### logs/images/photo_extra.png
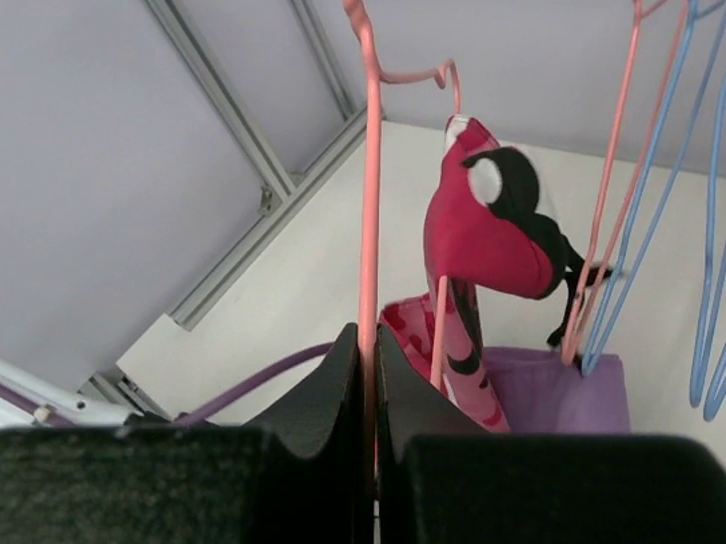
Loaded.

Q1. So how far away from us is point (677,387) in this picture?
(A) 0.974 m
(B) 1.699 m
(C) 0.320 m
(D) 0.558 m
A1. D

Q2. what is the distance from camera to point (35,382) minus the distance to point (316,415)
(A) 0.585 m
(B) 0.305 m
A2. B

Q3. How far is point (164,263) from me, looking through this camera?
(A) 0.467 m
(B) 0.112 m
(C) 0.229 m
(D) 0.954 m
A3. D

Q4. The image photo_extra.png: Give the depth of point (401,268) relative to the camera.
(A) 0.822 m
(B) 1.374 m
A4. A

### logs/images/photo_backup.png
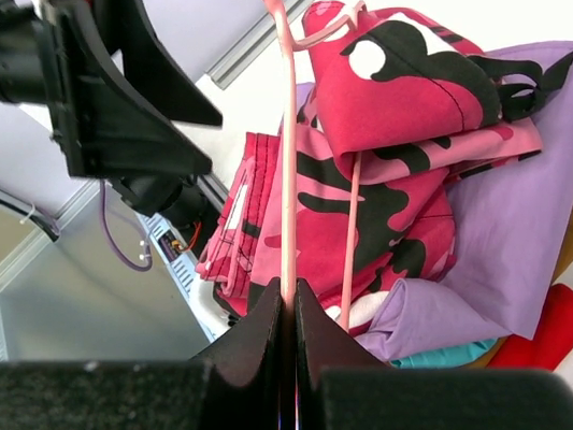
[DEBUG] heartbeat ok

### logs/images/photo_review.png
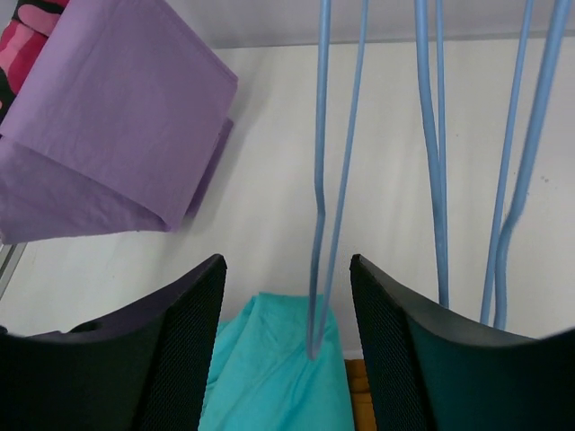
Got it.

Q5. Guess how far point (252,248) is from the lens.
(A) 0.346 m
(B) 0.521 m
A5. B

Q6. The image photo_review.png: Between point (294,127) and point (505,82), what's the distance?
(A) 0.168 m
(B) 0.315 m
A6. B

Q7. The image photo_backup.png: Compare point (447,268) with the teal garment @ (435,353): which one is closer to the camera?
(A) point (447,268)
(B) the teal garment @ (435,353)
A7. B

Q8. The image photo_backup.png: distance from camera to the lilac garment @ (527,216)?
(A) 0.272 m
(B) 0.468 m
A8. A

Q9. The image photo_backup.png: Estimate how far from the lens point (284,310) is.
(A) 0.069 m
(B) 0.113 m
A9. B

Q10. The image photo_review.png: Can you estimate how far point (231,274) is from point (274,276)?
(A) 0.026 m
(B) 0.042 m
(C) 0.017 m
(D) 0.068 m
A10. D

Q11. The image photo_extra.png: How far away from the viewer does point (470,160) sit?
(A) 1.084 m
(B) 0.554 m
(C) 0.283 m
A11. C

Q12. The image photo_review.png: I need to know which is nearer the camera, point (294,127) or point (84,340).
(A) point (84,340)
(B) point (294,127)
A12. A

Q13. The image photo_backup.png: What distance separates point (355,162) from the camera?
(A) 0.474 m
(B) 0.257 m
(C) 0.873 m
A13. B

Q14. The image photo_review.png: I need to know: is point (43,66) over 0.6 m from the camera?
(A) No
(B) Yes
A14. A

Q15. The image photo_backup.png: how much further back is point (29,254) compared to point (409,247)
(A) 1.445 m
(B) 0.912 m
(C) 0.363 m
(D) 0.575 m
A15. D

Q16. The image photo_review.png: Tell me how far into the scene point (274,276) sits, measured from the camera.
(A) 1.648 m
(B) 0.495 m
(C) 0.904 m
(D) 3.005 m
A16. B

